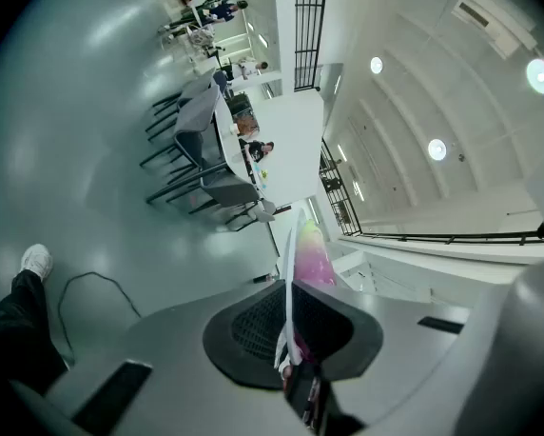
1. What's the depth of the point at (x=334, y=210) in this frame?
~5.74 m.
2. From the camera, how far is the point at (x=158, y=244)?
~1.02 m.
3. What's the length of the vector from the point at (x=249, y=274) to the point at (x=382, y=259)?
~2.59 m.
4. What depth would a depth sensor at the camera report for the point at (x=249, y=274)?
~2.73 m.
5. How far off is the point at (x=347, y=132) from whoever took this picture?
~6.71 m.
6. What's the camera depth reading for the point at (x=382, y=259)?
~2.23 m.
7. Give the 3D distance separating the point at (x=347, y=132) and the point at (x=308, y=172).
~5.24 m.
8. depth from camera for the point at (x=311, y=95)
~4.37 m.
